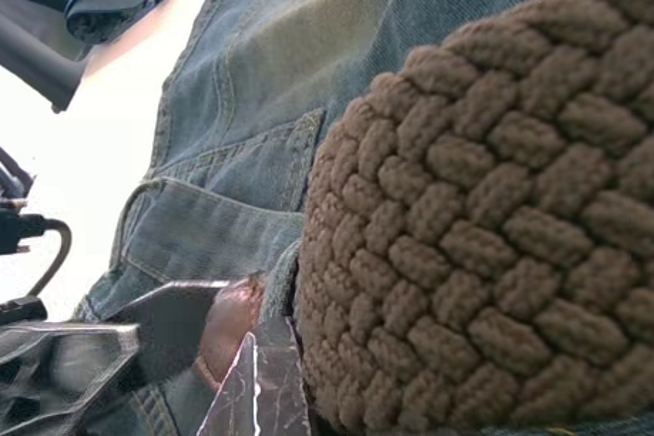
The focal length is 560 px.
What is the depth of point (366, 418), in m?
0.064
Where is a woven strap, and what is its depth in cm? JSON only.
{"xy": [513, 241], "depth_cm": 5.5}
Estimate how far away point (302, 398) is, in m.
0.067
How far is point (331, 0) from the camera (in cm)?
24.1
